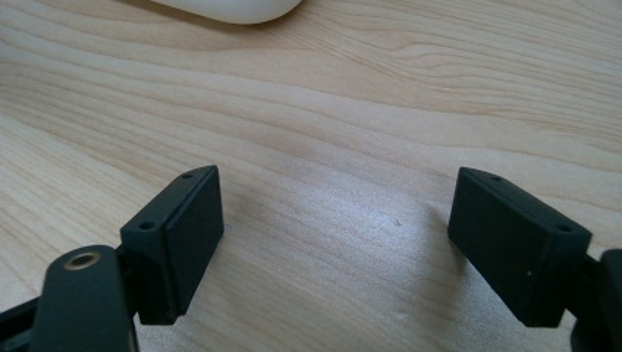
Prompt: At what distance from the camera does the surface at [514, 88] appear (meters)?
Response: 0.130

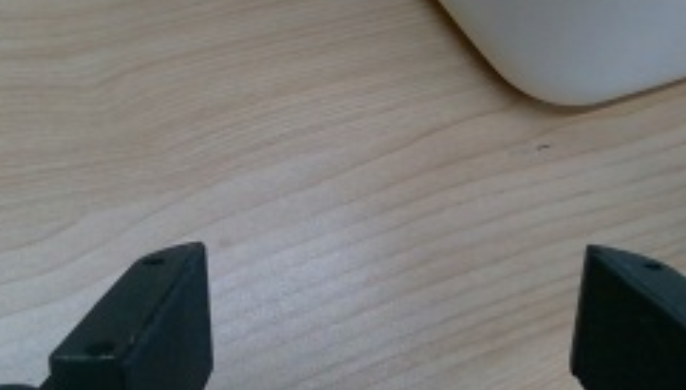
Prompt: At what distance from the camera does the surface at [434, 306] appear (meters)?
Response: 0.178

